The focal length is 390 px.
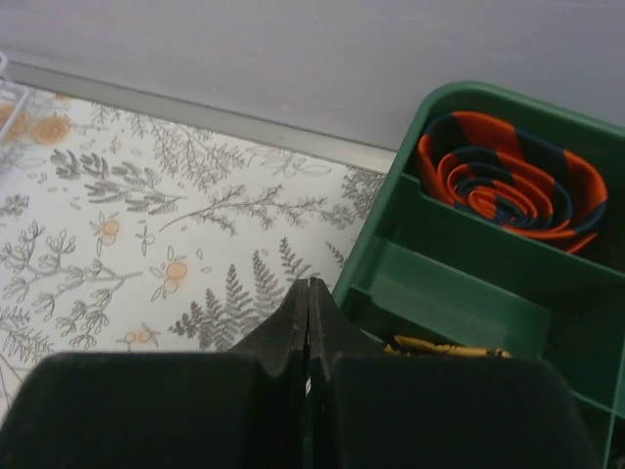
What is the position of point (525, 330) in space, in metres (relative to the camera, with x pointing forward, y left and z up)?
(0.226, -0.126, -0.055)

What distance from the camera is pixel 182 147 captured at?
11.13 inches

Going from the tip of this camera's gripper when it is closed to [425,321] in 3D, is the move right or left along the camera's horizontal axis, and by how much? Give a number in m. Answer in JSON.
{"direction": "right", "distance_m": 0.069}

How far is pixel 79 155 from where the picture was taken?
0.28 meters

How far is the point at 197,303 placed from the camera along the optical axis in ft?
0.78

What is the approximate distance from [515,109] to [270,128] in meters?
0.17

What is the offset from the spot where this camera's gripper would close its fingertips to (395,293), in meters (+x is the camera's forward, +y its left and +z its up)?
(0.087, -0.052, -0.015)

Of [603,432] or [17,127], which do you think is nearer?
[603,432]

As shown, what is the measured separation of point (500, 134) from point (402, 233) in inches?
2.98

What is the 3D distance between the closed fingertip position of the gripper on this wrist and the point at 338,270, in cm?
9.7

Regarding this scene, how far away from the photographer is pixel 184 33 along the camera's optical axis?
0.25 m

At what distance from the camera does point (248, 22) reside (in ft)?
0.75

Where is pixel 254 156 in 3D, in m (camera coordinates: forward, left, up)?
(0.278, 0.042, 0.059)

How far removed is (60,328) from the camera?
0.764ft

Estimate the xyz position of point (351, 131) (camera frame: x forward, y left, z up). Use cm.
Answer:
(28.2, -2.8, 7.9)

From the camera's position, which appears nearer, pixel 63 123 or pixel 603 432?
pixel 603 432

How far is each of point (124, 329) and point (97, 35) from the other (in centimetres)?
21.2

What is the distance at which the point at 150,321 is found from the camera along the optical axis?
0.23 m

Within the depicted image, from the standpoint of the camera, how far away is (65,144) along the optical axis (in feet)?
0.94

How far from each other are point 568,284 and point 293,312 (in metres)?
0.16

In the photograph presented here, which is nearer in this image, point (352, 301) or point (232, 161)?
point (352, 301)

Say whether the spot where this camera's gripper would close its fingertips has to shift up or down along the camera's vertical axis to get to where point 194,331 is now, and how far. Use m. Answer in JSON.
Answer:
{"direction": "down", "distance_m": 0.037}

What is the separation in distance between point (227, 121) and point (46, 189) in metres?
0.14

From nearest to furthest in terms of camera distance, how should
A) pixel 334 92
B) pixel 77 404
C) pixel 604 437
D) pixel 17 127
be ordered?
pixel 77 404
pixel 604 437
pixel 334 92
pixel 17 127

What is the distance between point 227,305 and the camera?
0.24 metres

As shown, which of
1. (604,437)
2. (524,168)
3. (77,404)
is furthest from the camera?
(524,168)

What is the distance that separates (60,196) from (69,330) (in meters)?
0.10
